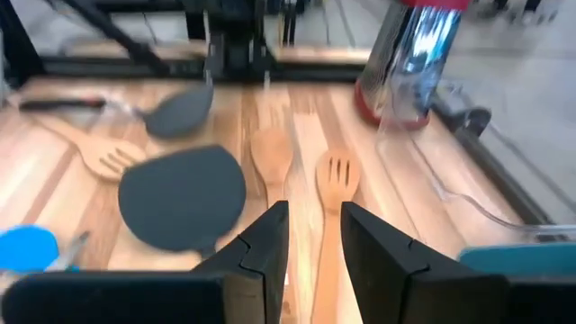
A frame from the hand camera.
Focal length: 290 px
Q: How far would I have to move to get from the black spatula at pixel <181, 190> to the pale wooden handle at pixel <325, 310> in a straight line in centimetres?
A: 19.0
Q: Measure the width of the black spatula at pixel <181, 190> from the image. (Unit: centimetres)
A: 12.6
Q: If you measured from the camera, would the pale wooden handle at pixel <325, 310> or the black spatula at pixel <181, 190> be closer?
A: pale wooden handle
